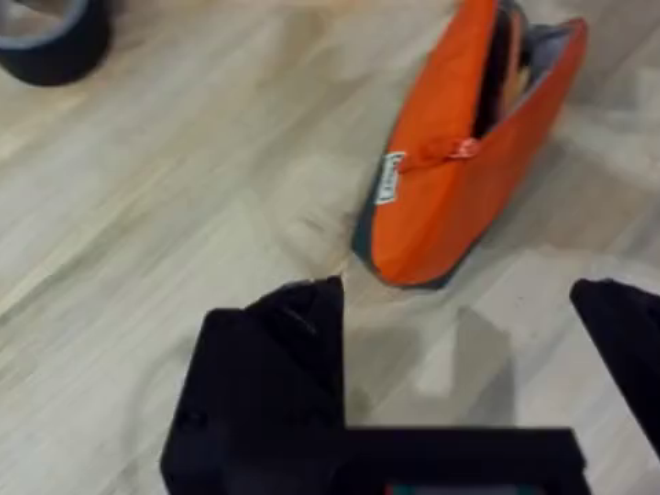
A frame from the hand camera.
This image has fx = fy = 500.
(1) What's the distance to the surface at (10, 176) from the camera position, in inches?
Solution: About 14.8 in.
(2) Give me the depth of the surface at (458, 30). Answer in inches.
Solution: About 13.1 in.
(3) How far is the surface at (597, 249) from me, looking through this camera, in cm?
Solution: About 38.5 cm.
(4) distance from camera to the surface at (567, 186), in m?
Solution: About 0.396 m.
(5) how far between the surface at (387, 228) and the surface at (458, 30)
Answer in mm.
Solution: About 140 mm.
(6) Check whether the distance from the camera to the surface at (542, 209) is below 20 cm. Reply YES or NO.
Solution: NO.
